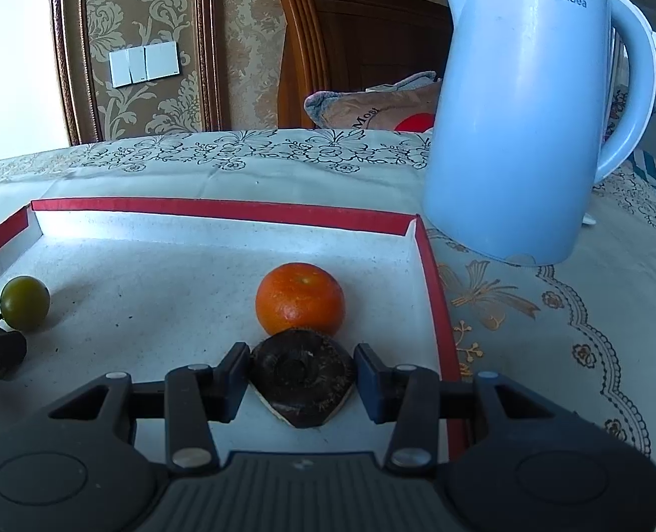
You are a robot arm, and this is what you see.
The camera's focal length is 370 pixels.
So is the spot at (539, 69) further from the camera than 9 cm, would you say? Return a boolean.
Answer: true
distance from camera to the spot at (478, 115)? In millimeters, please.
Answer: The spot at (478, 115) sits about 232 mm away.
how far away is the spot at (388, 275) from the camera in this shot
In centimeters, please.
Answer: The depth is 23.2 cm.
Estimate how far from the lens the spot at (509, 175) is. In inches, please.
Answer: Approximately 9.2 in.
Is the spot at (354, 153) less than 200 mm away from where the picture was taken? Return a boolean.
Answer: false
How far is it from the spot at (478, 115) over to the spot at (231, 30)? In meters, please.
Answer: The distance is about 0.932 m.
